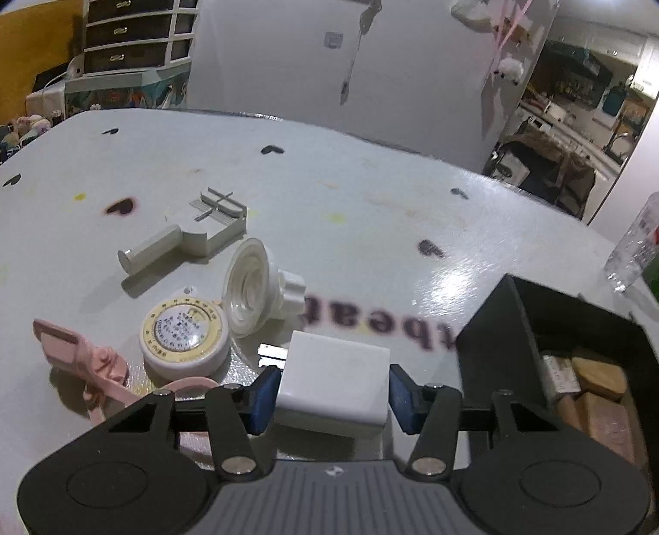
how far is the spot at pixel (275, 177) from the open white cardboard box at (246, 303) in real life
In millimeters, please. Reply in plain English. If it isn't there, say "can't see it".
can't see it
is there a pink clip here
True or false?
True.
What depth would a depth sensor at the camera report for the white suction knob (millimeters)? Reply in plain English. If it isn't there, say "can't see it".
It's about 174 millimetres away.
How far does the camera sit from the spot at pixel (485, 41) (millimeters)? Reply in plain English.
Maybe 765 millimetres.
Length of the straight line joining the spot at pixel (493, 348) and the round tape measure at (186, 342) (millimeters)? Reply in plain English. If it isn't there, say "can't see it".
Just about 170 millimetres.
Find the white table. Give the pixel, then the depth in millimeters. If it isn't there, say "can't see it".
(378, 189), 355 millimetres
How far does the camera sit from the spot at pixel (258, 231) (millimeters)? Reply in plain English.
The spot at pixel (258, 231) sits about 256 millimetres away.
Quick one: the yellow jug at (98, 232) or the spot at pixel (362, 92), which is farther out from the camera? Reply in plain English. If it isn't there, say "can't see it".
can't see it
